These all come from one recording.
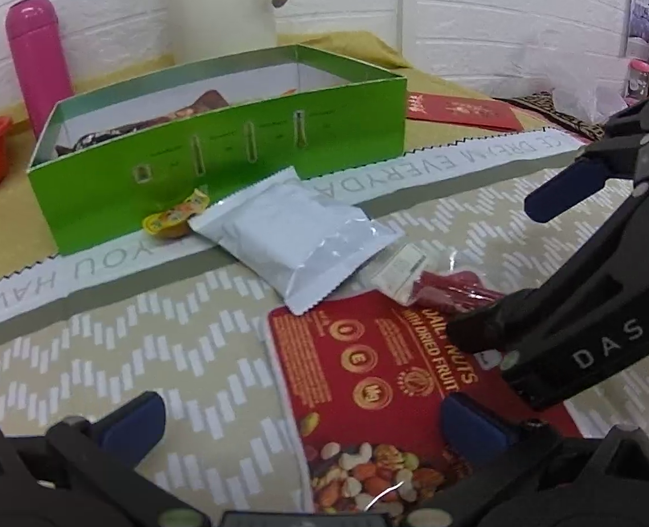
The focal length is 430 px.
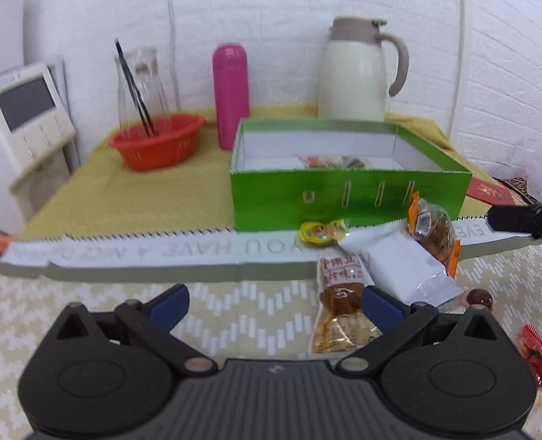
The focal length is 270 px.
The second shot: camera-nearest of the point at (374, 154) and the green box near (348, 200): The green box near (348, 200)
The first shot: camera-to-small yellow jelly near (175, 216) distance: 24.8 cm
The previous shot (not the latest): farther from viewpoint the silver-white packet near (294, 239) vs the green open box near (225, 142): The green open box
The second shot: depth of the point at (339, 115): 42.8 cm
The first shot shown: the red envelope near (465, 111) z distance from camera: 43.0 cm
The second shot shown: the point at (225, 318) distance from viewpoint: 18.6 cm
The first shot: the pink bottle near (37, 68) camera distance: 35.4 cm
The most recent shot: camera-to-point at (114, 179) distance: 38.6 cm
